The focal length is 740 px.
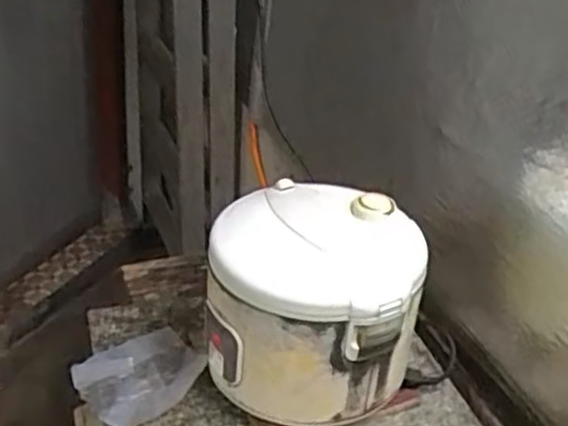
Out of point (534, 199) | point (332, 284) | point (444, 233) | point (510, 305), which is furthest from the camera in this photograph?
point (444, 233)

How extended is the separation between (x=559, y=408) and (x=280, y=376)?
0.353 meters

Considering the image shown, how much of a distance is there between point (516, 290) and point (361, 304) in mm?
274

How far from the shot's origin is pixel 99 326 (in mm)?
1060

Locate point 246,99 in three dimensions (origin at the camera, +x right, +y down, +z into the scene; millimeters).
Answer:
(-95, -290, 1869)

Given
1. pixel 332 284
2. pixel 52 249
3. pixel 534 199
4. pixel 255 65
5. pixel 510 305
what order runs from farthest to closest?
pixel 52 249 > pixel 255 65 > pixel 510 305 > pixel 534 199 > pixel 332 284

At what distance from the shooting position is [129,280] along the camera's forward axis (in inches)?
52.18

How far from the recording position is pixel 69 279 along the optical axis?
2.278 meters

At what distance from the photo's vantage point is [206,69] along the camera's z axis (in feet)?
6.275

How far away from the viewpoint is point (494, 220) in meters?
0.985

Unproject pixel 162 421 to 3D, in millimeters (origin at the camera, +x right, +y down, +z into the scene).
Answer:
(-152, 261, 915)

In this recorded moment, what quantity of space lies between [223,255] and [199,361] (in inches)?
7.77

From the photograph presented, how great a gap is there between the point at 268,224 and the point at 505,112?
327 mm

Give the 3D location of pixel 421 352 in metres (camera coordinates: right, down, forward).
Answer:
(0.199, 0.202, 1.074)

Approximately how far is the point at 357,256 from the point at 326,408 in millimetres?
192

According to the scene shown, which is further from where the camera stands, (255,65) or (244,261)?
(255,65)

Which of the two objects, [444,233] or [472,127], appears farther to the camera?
[444,233]

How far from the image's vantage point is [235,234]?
88.4 centimetres

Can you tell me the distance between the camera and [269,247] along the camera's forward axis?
0.857 meters

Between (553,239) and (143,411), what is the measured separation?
54.8 centimetres

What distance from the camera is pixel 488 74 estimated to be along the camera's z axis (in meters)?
0.951

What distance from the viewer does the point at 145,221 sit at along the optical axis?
242.5 cm

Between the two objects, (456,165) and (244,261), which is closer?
(244,261)
